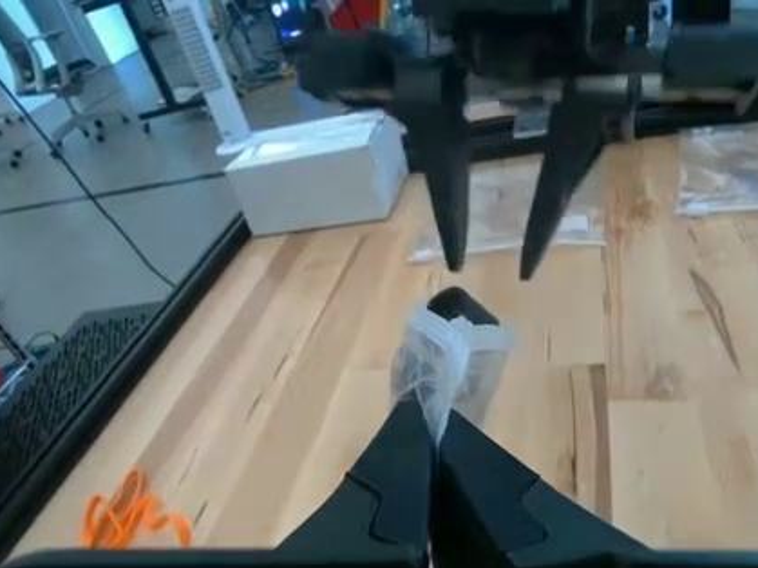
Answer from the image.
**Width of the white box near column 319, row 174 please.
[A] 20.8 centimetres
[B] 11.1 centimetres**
B

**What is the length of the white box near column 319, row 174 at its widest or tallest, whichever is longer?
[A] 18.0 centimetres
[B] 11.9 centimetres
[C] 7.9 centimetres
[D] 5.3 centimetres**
A

